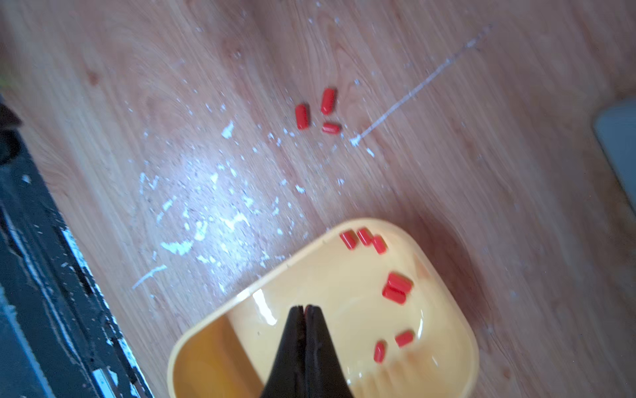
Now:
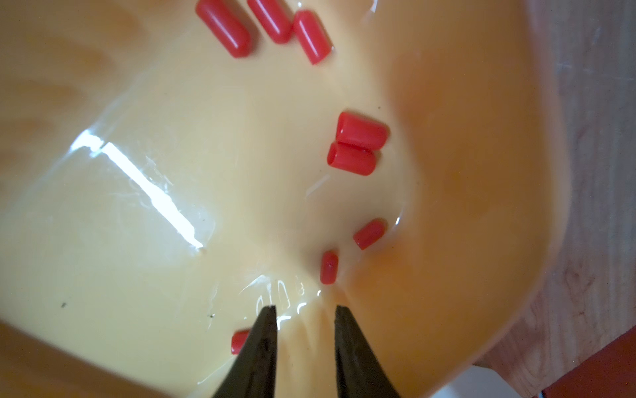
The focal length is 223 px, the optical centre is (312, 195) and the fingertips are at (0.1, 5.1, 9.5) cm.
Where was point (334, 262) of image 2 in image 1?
[382, 349]
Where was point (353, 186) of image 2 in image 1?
[395, 309]
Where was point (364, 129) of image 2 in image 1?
[400, 281]
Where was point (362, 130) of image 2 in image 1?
[399, 281]
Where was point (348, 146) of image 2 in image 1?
[392, 289]
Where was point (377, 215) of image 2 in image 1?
[408, 327]
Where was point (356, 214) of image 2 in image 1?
[396, 325]
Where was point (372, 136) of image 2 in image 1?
[405, 285]
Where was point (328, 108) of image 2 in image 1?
[384, 270]
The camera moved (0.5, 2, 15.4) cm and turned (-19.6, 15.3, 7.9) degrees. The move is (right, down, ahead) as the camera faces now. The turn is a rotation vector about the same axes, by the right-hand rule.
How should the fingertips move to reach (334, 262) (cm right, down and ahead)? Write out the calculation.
Same point in image 1: (382, 349)
Lens distortion: small, but non-square pixels can throw off triangulation
Depth: about 13.0 cm
Right of the camera: about 1.3 cm
Down from the camera: about 3.6 cm
Offset = (right, down, depth) - fingertips = (1.3, 3.6, 13.0) - (0.1, 5.1, 9.5) = (1.2, -1.5, 3.5) cm
Between the fingers? no
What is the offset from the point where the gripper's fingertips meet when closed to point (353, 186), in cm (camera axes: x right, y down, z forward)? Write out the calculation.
Same point in image 1: (395, 309)
Lens distortion: small, but non-square pixels can throw off triangulation
Depth: about 12.2 cm
Right of the camera = (x - centre x) * depth / focal length = (353 - 312) * 12.2 / 223 = 2.2 cm
Down from the camera = (y - centre y) * depth / focal length = (186 - 195) * 12.2 / 223 = -0.5 cm
Offset = (right, down, depth) - fingertips = (2.2, -0.5, 12.2) - (0.1, 5.1, 9.5) = (2.1, -5.6, 2.7) cm
Between the fingers? no
